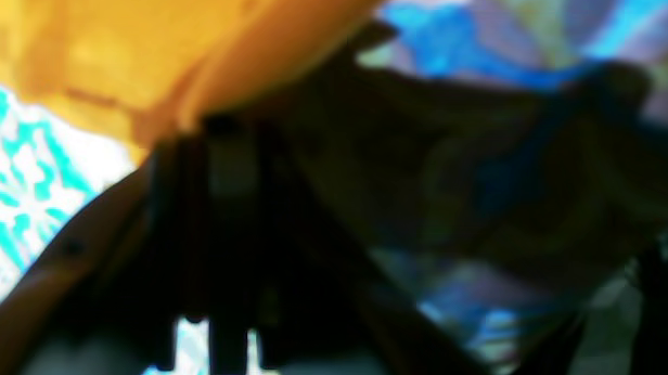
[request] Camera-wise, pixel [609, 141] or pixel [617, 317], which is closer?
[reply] Pixel [609, 141]
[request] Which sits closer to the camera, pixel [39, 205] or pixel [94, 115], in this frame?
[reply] Pixel [94, 115]
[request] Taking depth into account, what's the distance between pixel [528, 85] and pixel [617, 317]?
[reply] 103.5 cm
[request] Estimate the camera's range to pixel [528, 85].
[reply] 10.8 cm
